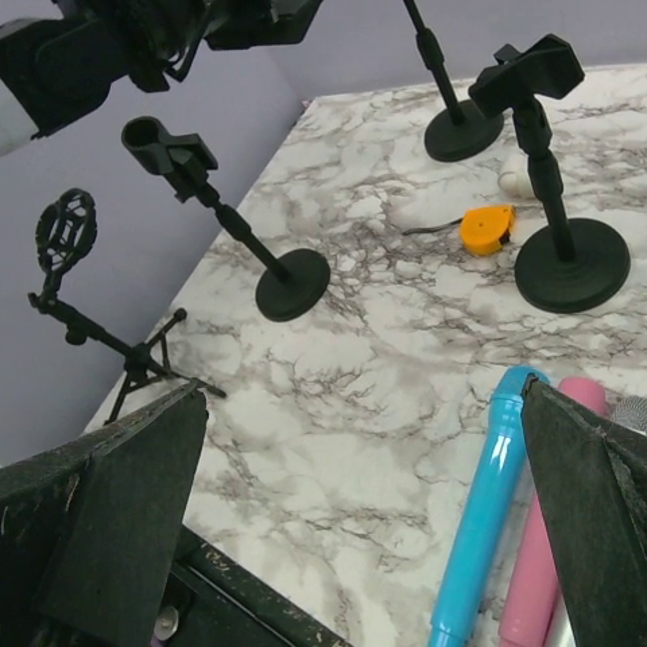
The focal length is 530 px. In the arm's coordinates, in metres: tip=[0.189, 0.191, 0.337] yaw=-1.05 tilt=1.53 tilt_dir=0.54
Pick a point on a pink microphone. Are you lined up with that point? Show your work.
Pink microphone: at (534, 587)
Going straight down, the gripper lands at: (566, 595)
Gap right in the image ≈ -0.016 m
Gap up in the image ≈ 0.002 m
Image right, in the arm's axes = (cos(yaw), sin(yaw)) = (cos(-1.05), sin(-1.05)) = (0.498, -0.867)
Image up, in the arm's axes = (-sin(yaw), cos(yaw)) = (0.867, 0.498)
Move = gap right × image right + gap up × image up = -0.016 × (0.498, -0.867) + 0.002 × (0.867, 0.498) = (-0.006, 0.015) m
Goal = tip + move = (0.189, 0.191) + (-0.006, 0.015) = (0.183, 0.206) m
Length of the move = √((-0.006)² + 0.015²) = 0.016 m
Lined up (within 0.02 m)? 0.016 < 0.02, so yes
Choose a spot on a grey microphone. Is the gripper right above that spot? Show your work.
Grey microphone: at (639, 414)
Going straight down, the gripper lands at: (566, 595)
Gap right in the image ≈ 0.084 m
Gap up in the image ≈ 0.105 m
Image right, in the arm's axes = (cos(yaw), sin(yaw)) = (cos(-1.05), sin(-1.05)) = (0.498, -0.867)
Image up, in the arm's axes = (-sin(yaw), cos(yaw)) = (0.867, 0.498)
Move = gap right × image right + gap up × image up = 0.084 × (0.498, -0.867) + 0.105 × (0.867, 0.498) = (0.133, -0.021) m
Goal = tip + move = (0.189, 0.191) + (0.133, -0.021) = (0.322, 0.170) m
Length of the move = √(0.133² + (-0.021)²) = 0.135 m
Lined up (within 0.02 m)? 0.135 ≥ 0.02, so no
